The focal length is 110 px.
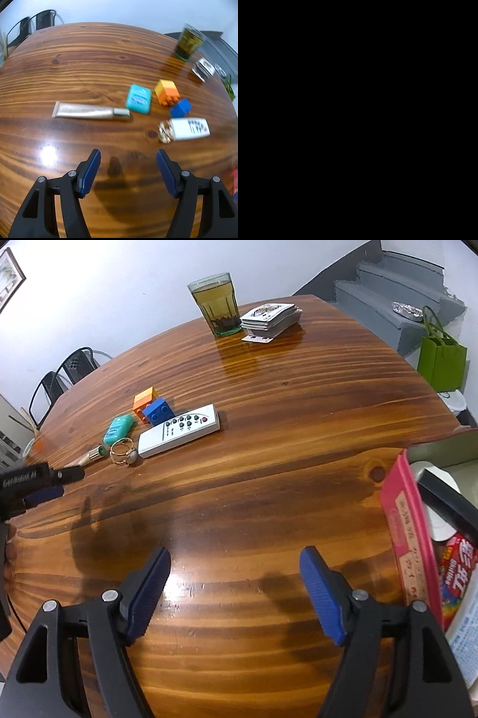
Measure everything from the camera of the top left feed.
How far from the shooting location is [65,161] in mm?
143

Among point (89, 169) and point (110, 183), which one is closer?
point (89, 169)

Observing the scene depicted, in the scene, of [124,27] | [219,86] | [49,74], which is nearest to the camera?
[49,74]

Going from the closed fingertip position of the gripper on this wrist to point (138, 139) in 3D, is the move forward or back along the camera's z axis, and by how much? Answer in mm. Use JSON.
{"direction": "forward", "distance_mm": 44}

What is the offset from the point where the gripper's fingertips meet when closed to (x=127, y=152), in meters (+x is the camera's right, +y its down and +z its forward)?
(0.004, 0.011, 0.033)

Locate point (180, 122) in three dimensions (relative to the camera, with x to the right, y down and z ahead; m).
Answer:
(0.111, 0.006, 0.180)

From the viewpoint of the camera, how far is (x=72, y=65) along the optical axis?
0.739 feet

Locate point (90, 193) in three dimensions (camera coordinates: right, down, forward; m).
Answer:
(-0.042, 0.104, 0.128)

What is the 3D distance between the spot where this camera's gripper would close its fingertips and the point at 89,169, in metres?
0.056

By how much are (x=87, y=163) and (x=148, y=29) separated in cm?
183.1

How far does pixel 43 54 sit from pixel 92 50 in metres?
0.156

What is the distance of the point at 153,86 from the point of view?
0.229m

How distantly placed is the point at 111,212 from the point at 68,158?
0.101 m

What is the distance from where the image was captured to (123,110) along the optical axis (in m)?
0.170

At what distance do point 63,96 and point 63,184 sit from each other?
16.5 centimetres

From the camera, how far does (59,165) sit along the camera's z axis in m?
0.138

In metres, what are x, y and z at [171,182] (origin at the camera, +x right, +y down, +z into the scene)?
(0.039, 0.048, 0.068)

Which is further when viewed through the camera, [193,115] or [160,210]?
[193,115]

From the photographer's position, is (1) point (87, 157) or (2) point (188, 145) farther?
(2) point (188, 145)

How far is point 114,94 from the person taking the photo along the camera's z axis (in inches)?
7.97

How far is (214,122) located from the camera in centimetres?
22.0

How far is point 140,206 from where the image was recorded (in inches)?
5.00

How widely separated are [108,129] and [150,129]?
7.0 centimetres

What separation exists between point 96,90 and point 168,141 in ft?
0.514

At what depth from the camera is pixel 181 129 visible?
17.4cm

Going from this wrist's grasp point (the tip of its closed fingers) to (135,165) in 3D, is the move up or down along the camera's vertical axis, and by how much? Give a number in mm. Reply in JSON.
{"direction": "down", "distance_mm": 31}

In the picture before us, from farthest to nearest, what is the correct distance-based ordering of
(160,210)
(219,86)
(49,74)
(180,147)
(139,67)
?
(219,86) → (139,67) → (49,74) → (180,147) → (160,210)
